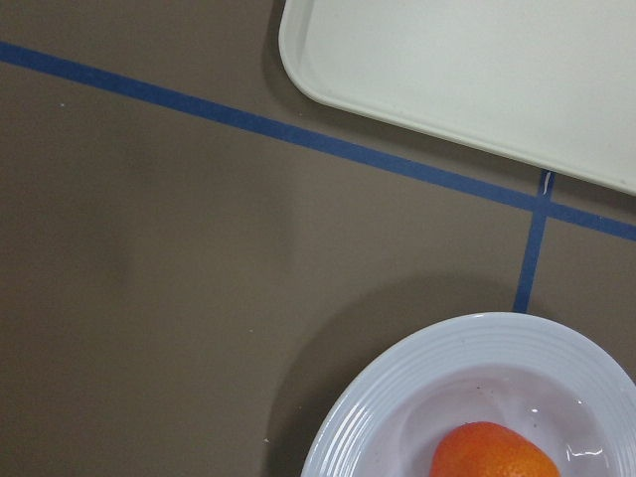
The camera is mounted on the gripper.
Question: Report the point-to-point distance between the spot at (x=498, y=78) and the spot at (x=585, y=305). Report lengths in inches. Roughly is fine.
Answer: around 6 in

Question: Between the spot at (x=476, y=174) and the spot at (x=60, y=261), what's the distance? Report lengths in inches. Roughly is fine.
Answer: around 10 in

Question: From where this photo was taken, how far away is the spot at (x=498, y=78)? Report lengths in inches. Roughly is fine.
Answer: around 11 in

